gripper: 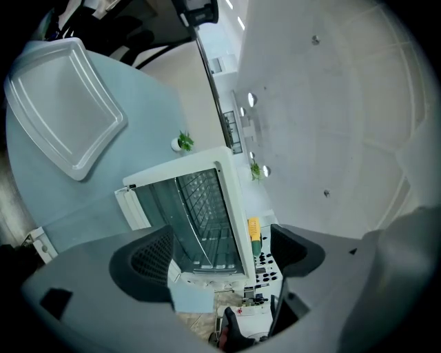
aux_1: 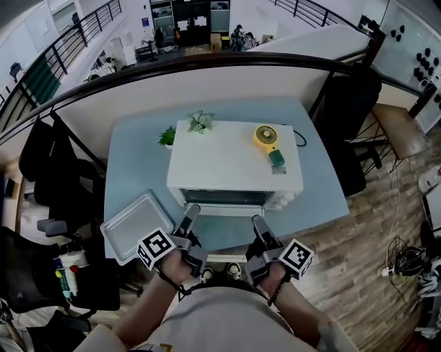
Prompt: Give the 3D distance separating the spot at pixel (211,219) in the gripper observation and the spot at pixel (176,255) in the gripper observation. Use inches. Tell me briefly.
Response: Around 9.0 inches, point to point.

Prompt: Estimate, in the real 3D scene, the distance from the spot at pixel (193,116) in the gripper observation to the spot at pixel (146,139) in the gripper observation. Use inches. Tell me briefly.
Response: Roughly 18.2 inches in a straight line.

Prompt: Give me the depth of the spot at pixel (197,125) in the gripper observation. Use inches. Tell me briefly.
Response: Around 27.0 inches.

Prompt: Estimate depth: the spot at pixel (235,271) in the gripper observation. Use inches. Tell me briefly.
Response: About 9.5 inches from the camera.

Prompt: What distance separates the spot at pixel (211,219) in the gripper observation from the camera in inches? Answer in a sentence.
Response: The spot at pixel (211,219) in the gripper observation sits about 18.7 inches away.

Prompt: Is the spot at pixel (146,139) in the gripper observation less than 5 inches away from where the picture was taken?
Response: No.

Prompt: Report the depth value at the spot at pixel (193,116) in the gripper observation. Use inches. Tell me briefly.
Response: 26.1 inches, roughly.

